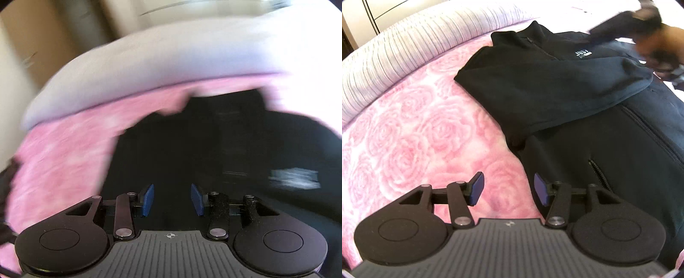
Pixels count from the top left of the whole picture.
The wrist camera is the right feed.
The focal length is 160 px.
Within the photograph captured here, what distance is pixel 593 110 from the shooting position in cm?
23.2

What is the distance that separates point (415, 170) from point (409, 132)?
0.293 feet

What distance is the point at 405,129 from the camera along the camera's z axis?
0.915ft

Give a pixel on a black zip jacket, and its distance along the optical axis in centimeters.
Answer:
(566, 89), 26.0 centimeters

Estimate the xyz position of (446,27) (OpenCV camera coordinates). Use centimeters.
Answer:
(-19.7, -33.2, 36.3)

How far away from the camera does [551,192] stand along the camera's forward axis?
9.5 centimetres

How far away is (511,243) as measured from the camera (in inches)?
1.83

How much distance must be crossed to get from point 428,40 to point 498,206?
0.46 metres

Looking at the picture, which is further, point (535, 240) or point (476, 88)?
point (476, 88)

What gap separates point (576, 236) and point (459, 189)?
6.9 cm

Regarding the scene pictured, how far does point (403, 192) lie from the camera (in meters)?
0.21

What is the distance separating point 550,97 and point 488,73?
0.14 metres

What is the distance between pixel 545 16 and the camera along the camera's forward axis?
53.6cm

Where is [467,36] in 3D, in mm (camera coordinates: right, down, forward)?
(-140, -318, 415)

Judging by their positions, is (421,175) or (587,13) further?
(587,13)

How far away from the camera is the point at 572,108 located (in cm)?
23.7

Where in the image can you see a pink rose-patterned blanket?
[416, 132]

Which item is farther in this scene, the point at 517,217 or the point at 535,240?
the point at 517,217

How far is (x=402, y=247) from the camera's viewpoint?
0.117 ft
